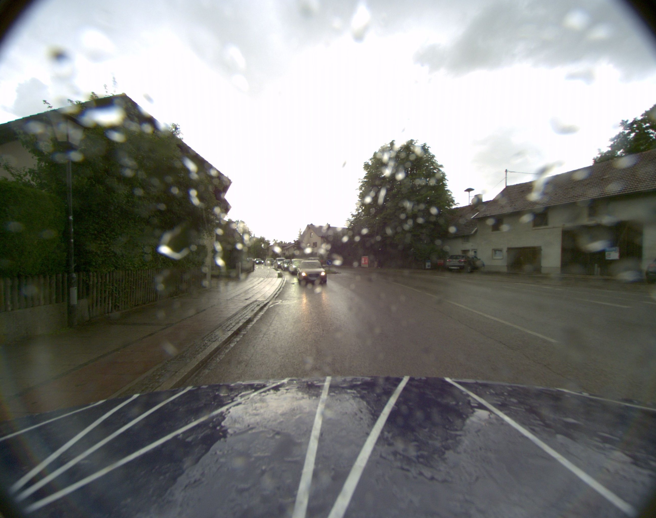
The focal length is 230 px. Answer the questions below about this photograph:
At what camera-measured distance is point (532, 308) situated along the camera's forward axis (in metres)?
6.92

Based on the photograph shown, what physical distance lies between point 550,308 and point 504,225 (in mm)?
17438

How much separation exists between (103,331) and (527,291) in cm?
1429

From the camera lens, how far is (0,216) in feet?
11.6

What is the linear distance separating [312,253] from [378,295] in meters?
42.6

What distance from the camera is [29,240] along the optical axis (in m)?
3.91

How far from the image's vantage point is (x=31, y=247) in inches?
155

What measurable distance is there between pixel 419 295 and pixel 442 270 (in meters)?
15.6

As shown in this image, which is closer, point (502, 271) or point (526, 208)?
point (526, 208)

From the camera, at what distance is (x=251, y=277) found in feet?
60.4

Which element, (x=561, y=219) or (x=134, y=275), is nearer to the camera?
(x=134, y=275)

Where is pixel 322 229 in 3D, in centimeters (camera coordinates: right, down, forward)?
(-184, -844, 6057)

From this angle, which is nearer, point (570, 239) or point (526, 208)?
point (570, 239)

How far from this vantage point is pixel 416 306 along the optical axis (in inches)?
301

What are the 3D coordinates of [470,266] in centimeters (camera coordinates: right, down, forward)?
(1190, 41, 1942)

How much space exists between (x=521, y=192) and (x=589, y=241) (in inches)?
322

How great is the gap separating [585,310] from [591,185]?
58.6 feet

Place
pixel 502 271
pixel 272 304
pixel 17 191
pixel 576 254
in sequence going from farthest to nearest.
pixel 502 271 > pixel 576 254 > pixel 272 304 > pixel 17 191

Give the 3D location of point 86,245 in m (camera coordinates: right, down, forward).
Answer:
(-5.38, -0.35, 5.11)

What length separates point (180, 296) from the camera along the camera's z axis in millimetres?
8560

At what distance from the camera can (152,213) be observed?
7.01m

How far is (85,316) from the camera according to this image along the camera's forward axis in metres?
4.96

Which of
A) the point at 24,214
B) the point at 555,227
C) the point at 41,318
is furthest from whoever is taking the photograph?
the point at 555,227
